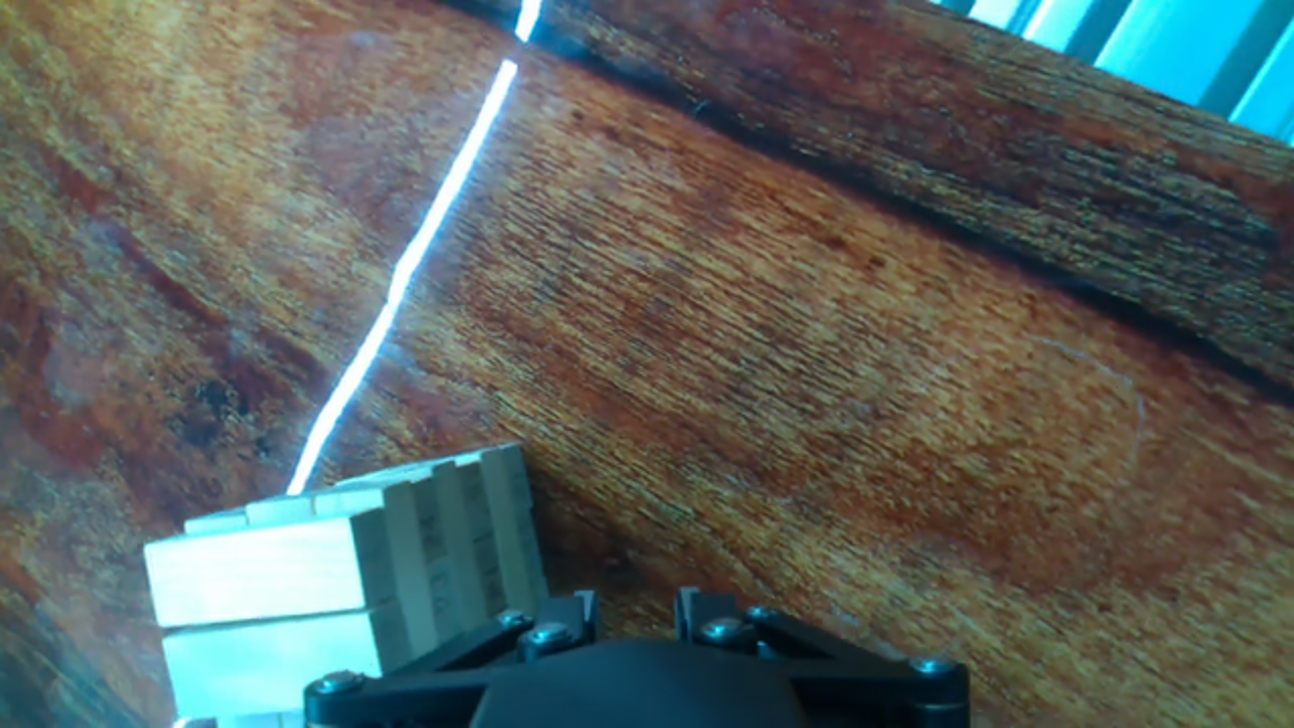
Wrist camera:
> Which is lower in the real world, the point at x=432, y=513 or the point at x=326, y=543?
It's the point at x=432, y=513.
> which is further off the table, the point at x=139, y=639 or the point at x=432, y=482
The point at x=432, y=482 is higher.
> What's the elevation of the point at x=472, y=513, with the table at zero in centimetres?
It's 4 cm up.
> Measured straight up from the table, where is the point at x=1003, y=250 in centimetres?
Its height is 0 cm.
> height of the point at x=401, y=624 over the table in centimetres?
It's 9 cm up.
